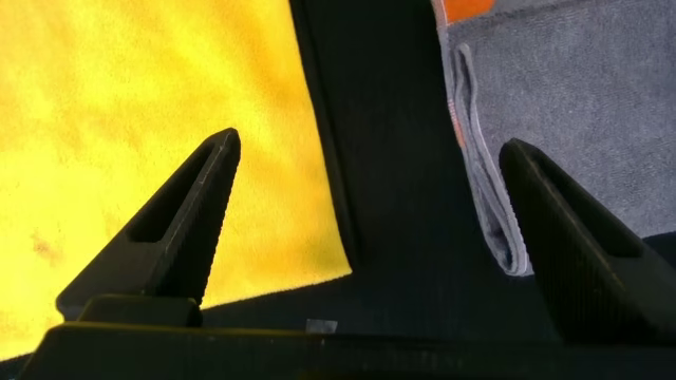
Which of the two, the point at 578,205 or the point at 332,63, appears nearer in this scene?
the point at 578,205

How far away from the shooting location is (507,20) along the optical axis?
20.7 centimetres

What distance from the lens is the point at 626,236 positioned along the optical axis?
83 mm

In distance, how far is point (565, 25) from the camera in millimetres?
211

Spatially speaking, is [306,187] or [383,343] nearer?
[383,343]

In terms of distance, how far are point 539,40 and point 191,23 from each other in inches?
8.37

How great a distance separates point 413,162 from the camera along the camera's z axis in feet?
0.719

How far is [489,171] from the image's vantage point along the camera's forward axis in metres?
0.210

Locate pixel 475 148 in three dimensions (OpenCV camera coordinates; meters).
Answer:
(0.089, -0.025, 0.210)

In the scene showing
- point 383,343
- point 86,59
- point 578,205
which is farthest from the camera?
point 86,59

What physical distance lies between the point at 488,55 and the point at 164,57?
0.196 m

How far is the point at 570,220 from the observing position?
8.8 centimetres

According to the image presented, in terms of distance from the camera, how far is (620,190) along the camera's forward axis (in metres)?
0.224

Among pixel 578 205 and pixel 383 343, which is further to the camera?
pixel 578 205

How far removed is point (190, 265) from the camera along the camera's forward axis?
0.286 ft

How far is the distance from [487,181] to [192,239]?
18.2cm

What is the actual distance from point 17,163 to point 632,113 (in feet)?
1.253

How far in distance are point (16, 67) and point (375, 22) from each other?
0.213 m

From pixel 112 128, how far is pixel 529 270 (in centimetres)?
27.5

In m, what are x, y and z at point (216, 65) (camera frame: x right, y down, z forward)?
(-0.070, -0.074, 0.205)

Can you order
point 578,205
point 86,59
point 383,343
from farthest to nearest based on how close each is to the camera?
point 86,59 > point 578,205 > point 383,343

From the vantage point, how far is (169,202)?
0.092 metres

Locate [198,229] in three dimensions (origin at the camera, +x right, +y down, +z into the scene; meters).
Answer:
(-0.036, 0.011, 0.092)
